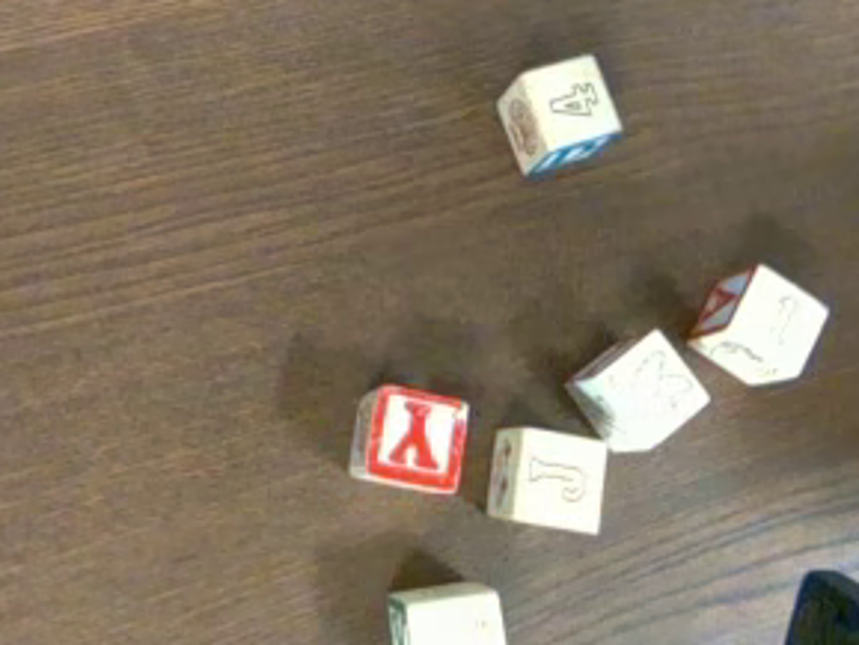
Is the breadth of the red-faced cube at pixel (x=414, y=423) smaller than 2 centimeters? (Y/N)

N.

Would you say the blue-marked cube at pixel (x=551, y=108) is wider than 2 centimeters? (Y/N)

Y.

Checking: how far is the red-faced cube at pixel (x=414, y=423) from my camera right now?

31.3 centimeters.

